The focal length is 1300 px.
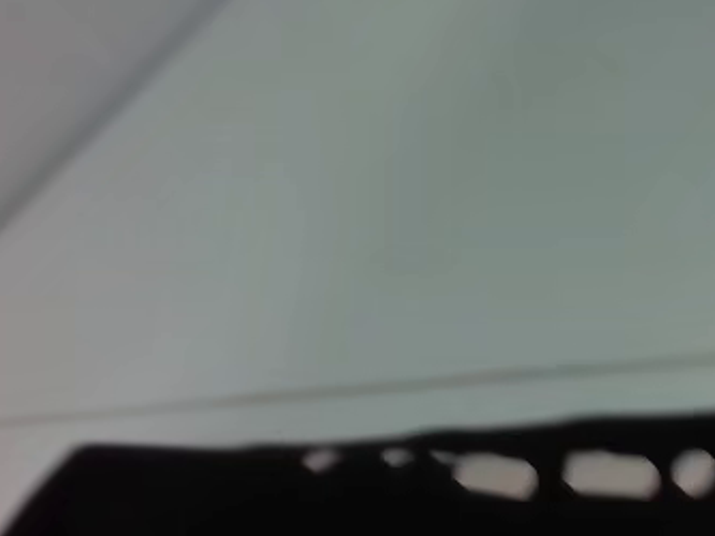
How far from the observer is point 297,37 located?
1007 mm

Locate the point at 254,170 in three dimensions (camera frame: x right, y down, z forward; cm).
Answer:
(-6.5, -6.2, 83.6)

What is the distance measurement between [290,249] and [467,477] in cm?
27.0

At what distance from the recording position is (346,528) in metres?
0.48

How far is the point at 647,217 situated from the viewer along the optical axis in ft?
1.78

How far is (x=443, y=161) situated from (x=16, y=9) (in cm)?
49.7

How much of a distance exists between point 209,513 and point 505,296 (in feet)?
0.49

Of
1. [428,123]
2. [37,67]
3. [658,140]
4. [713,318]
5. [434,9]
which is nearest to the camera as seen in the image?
[713,318]

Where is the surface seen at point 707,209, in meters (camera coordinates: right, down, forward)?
(0.143, -0.024, 0.522)

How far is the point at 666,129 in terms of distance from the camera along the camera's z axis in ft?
1.94

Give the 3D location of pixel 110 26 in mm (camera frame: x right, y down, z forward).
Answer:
(-206, -203, 1116)

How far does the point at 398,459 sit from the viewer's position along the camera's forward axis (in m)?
0.50

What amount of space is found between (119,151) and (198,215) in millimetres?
221

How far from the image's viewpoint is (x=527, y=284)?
554mm

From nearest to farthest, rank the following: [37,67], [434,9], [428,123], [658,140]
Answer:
[658,140]
[428,123]
[434,9]
[37,67]

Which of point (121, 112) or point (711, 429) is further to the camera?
point (121, 112)

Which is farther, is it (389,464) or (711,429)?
(389,464)

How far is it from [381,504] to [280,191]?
337 millimetres

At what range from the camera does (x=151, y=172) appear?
3.087ft

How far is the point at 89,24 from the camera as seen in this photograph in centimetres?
110.2

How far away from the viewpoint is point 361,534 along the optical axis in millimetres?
475

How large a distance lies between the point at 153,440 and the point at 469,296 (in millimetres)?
169

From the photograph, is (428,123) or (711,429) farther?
(428,123)
